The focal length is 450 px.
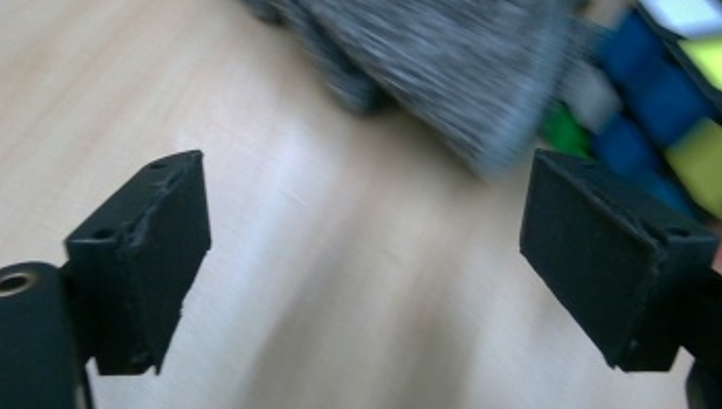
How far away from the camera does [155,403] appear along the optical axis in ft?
0.375

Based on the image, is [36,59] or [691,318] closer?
[691,318]

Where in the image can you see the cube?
(708, 86)

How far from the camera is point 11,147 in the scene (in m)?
0.149

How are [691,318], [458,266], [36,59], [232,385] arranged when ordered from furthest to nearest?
[36,59] → [458,266] → [232,385] → [691,318]

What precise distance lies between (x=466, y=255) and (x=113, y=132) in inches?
4.99

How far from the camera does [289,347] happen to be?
4.82 inches

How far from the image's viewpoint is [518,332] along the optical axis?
131mm

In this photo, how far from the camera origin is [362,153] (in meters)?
0.157

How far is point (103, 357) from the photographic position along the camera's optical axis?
70mm

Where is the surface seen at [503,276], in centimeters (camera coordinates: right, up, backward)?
(4.3, -2.2, -13.9)

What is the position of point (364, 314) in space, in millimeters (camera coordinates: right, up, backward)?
(1, -31, -128)

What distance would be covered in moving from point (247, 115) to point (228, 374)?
0.088 meters

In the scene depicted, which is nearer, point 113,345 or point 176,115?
point 113,345

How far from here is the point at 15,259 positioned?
0.425 feet

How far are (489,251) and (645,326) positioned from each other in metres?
0.077

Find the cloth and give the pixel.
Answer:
(447, 34)

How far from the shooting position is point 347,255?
137 millimetres

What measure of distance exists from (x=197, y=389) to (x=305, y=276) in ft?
0.135
